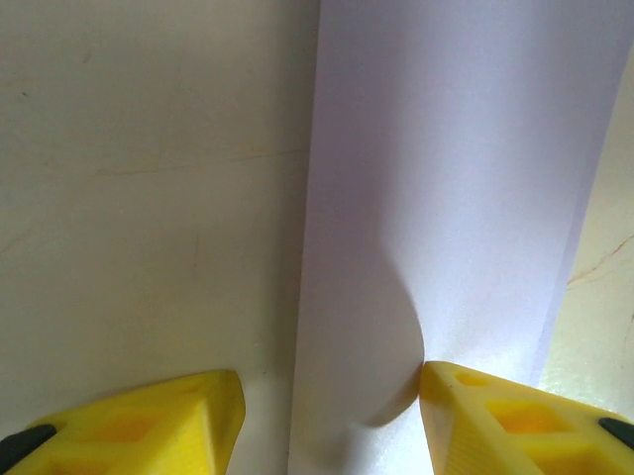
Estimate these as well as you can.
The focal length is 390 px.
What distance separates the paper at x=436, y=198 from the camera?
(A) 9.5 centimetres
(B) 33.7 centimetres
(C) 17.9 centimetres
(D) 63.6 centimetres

A

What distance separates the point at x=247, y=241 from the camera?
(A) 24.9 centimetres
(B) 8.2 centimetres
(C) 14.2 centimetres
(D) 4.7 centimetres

B

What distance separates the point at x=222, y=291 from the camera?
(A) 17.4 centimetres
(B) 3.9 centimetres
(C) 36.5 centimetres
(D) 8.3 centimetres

D

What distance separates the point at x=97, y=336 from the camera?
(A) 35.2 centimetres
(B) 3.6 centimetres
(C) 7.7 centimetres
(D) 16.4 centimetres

C

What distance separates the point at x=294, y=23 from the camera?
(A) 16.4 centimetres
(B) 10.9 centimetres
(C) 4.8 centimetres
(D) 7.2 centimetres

D

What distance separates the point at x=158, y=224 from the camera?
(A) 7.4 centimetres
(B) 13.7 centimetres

A

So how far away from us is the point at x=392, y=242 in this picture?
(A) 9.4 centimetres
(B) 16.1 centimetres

A

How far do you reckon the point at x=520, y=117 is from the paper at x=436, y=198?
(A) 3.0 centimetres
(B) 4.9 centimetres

A

